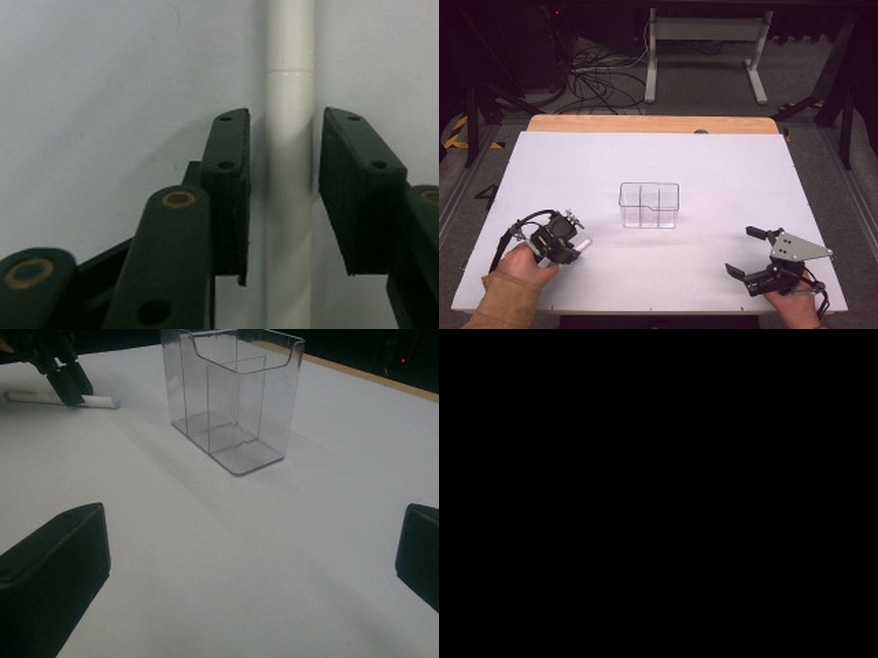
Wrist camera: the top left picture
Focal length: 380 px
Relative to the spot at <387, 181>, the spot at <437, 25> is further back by three centimetres.
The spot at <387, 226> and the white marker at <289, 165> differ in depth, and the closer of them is the spot at <387, 226>.
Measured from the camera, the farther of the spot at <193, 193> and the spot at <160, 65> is the spot at <160, 65>.
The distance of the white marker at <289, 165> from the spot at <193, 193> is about three centimetres.
